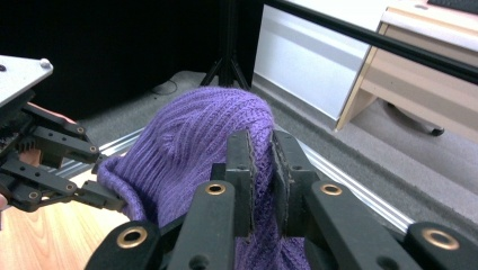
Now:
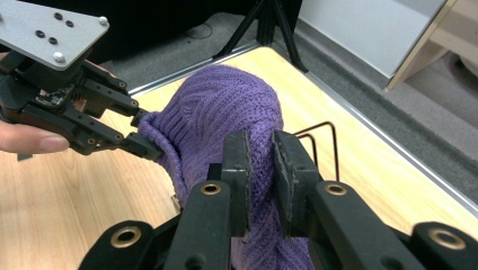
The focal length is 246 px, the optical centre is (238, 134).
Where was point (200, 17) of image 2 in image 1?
[165, 76]
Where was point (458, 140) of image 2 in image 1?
[399, 169]
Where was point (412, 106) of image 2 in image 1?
[358, 143]
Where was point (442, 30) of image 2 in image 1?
[368, 81]
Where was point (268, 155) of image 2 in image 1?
moved
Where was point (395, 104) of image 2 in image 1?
[344, 142]
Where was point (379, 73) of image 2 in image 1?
[327, 116]
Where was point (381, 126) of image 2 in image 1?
[335, 163]
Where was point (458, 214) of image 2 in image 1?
hidden
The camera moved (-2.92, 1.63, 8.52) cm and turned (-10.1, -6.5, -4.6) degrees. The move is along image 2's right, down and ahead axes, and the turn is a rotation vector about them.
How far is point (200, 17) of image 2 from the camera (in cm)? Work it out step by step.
Match in image 1: (165, 76)
Lens distortion: small
Without the rotation = (165, 76) rotated by (10.1, 6.5, 4.6) degrees = (198, 25)
Disparity in y = 25 − 17 = 8 px, too small to triangulate
Depth ≈ 157.7 cm
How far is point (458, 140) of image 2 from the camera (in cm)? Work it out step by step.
Match in image 1: (399, 169)
Lens distortion: small
Without the rotation = (399, 169) rotated by (10.1, 6.5, 4.6) degrees = (437, 141)
Disparity in x = 437 − 458 = -21 px
Pixels from centre = 437 − 238 = 199 px
Depth = (focal length × move right − pixels from centre × move ahead) / disparity = (246 × (-2.92) − 199 × 8.52) / (-21) = (-718.32 − 1695.48) / (-21) = -2413.8 / (-21) = 114.9 cm
